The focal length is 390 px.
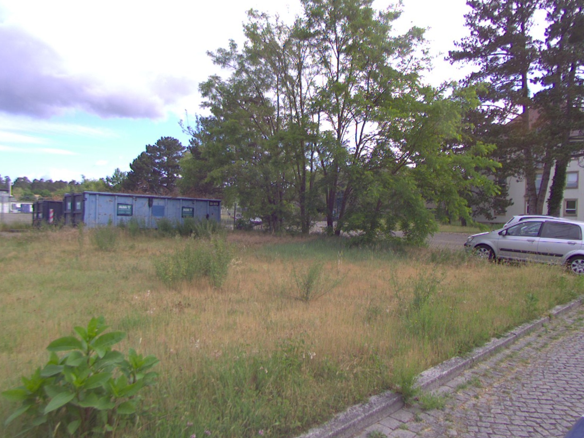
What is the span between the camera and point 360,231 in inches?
615

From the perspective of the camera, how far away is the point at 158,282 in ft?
24.0

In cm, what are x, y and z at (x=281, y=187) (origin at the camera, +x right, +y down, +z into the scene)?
(-46, -127, 1673)

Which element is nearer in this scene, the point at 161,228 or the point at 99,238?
the point at 99,238

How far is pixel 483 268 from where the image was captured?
10617 millimetres

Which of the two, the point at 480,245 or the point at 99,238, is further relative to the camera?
the point at 480,245

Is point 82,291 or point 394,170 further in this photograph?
point 394,170

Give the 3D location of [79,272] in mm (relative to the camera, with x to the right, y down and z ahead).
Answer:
(-4529, 1099, 8248)

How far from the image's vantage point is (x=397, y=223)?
13.4m

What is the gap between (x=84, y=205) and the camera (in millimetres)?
14919

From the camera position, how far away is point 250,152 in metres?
16.8

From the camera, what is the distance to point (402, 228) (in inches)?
531

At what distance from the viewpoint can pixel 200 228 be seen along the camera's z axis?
51.4ft

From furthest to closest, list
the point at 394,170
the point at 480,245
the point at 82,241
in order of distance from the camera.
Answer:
the point at 394,170 > the point at 82,241 > the point at 480,245

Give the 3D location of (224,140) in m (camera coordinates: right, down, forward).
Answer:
(-2.67, -2.96, 15.37)

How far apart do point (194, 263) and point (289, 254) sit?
4.19 m

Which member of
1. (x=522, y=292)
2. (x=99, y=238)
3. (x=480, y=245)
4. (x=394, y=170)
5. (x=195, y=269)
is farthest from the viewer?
(x=394, y=170)

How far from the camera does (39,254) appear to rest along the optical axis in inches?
393

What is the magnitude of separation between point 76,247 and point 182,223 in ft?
16.2

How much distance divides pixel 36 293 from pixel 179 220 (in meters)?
11.9

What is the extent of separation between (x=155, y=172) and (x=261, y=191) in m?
67.0

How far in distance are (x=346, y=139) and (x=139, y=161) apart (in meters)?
72.0

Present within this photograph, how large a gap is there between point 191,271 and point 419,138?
802cm
